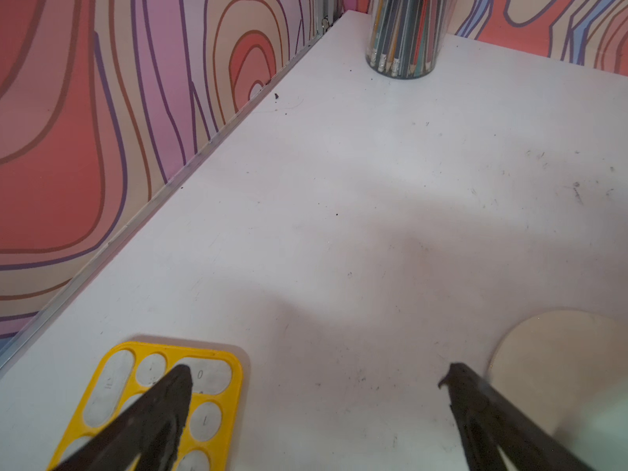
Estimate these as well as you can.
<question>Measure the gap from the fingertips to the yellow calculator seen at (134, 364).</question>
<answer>12.3 cm.</answer>
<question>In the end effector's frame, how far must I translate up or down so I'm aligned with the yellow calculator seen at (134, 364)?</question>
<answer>4.5 cm down.</answer>
